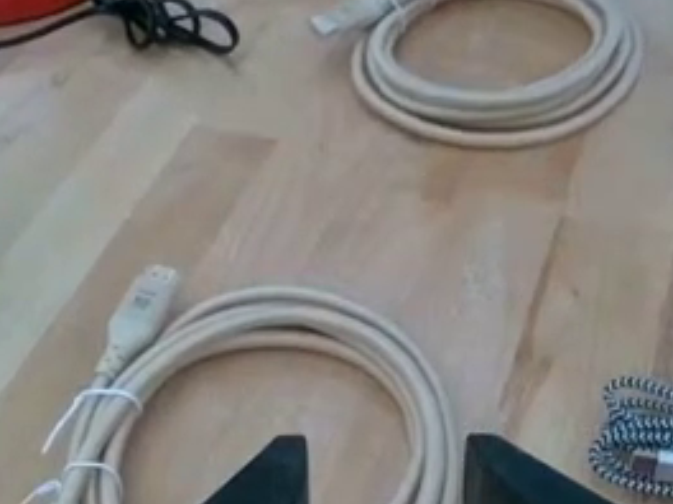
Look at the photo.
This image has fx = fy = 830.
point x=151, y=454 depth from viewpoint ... 296 mm
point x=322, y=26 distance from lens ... 452 mm
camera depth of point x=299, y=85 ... 442 mm
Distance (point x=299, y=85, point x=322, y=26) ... 36 mm
